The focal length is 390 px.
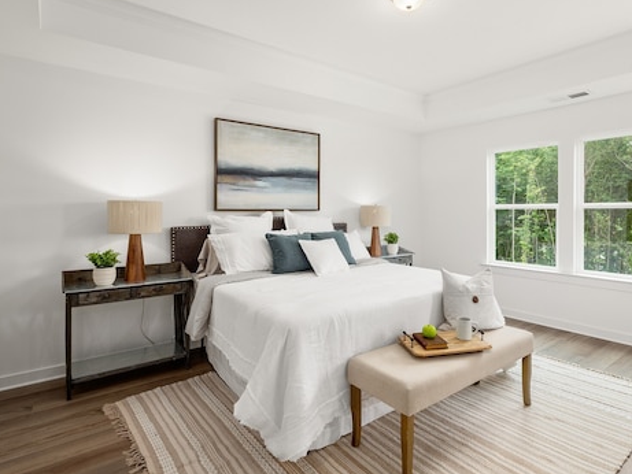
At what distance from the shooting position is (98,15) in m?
2.73

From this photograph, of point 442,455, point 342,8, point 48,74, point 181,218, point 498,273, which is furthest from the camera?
point 498,273

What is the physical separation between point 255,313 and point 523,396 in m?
1.81

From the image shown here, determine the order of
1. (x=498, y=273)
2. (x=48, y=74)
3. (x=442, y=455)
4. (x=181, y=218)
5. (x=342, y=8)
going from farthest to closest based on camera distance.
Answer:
(x=498, y=273), (x=181, y=218), (x=48, y=74), (x=342, y=8), (x=442, y=455)

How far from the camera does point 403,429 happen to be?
70.3 inches

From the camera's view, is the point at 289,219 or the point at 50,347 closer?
the point at 50,347

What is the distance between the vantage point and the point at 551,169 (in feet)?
13.3

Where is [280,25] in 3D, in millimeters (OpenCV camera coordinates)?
(-250, -1590, 2904)

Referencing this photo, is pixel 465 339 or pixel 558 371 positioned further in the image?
pixel 558 371

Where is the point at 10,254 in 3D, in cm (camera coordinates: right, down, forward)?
(-214, 11, 306)

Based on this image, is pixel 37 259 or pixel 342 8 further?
pixel 37 259

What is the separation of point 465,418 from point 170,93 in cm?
347

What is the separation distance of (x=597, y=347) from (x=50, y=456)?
13.6 ft

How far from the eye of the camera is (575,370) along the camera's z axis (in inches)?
115

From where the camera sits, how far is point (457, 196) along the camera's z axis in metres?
4.95

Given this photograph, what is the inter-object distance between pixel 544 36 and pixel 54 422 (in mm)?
4356

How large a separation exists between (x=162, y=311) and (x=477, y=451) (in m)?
2.73

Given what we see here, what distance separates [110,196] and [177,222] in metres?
0.56

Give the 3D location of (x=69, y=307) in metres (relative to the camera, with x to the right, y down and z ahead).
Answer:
(-1.63, 0.47, 2.86)

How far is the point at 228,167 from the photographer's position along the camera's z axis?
3877mm

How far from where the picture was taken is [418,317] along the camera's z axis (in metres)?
2.50

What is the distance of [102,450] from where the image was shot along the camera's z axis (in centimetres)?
228

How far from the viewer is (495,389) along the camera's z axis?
268 cm
